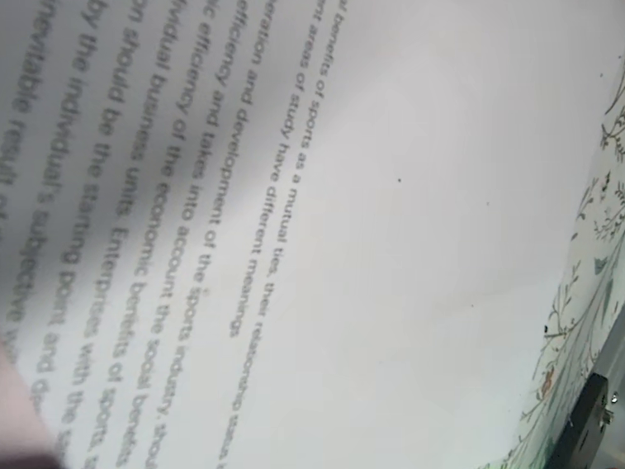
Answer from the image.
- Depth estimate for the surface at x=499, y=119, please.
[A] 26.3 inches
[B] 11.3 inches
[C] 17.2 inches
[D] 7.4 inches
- D
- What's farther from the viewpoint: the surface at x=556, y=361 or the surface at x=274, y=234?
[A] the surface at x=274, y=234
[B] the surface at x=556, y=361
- B
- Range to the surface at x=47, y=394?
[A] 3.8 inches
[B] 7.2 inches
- A
